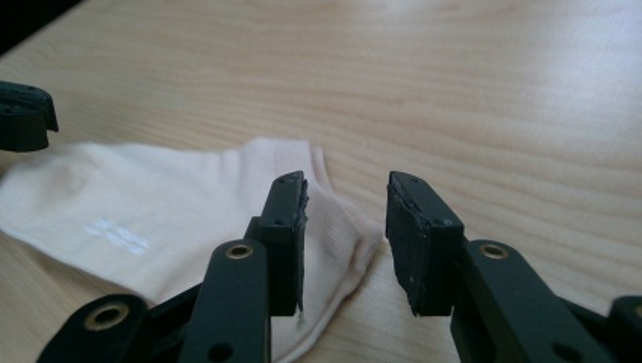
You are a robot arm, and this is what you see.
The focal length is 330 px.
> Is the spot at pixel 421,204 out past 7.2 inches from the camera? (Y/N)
N
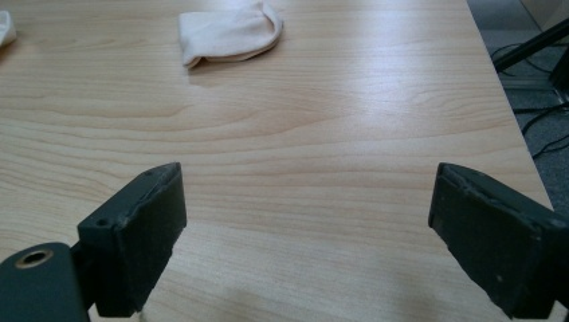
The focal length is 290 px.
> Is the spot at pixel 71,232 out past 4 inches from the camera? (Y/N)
Y
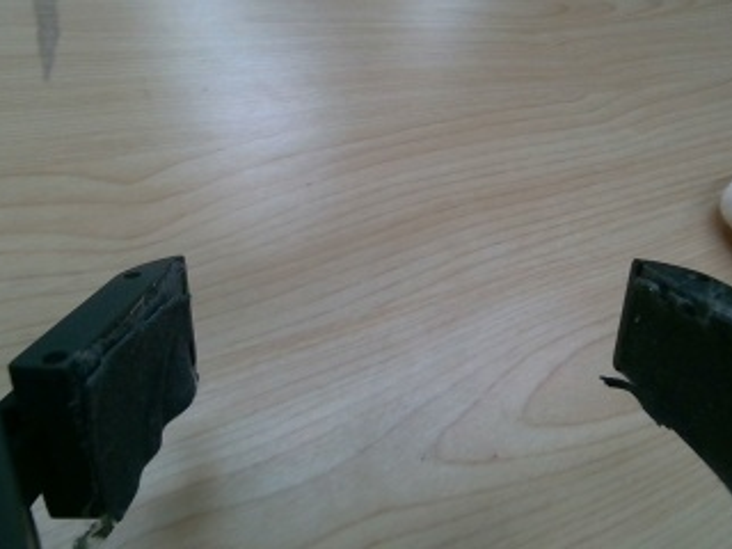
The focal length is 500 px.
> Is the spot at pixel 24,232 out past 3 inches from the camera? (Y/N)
Y
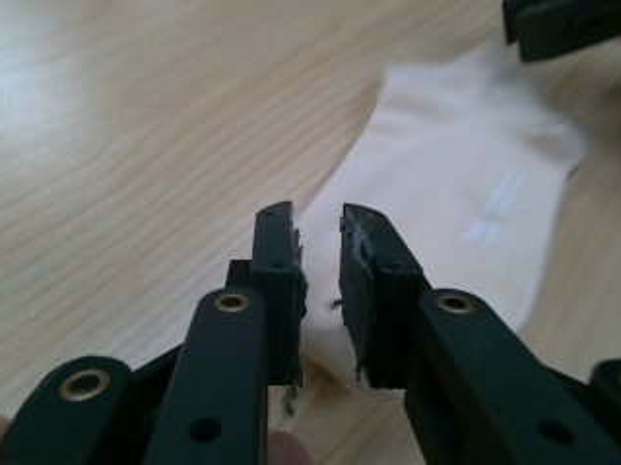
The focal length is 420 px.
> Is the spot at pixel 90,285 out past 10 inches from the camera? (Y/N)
N
